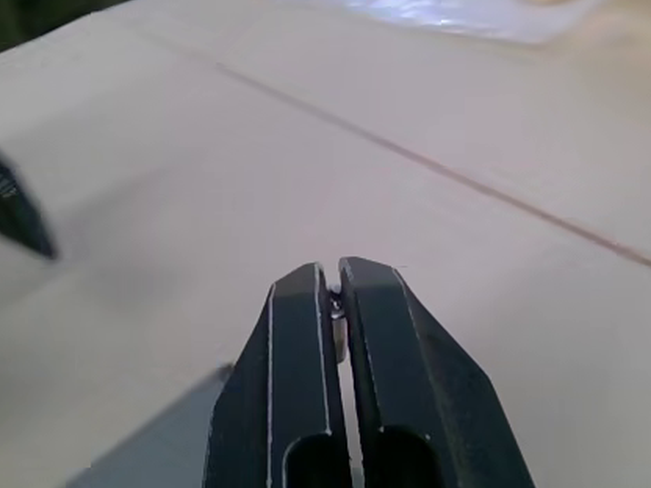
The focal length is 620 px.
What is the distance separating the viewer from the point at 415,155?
37.1 cm

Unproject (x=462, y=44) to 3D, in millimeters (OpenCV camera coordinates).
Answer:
(105, -153, 473)

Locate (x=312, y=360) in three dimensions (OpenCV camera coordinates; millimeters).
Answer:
(-2, 14, 72)

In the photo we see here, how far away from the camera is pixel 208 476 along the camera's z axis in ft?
0.21

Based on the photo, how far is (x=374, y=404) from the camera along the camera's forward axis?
0.07m

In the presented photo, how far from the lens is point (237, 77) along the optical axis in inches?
18.94

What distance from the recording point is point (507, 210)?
323mm

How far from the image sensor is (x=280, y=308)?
0.271 ft

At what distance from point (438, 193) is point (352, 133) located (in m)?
0.08

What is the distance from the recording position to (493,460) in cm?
6.4

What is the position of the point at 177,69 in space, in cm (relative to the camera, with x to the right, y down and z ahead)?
(-12.4, -14.6, 50.3)

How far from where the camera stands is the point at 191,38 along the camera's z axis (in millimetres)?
554

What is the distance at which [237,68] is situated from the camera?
49.4 cm
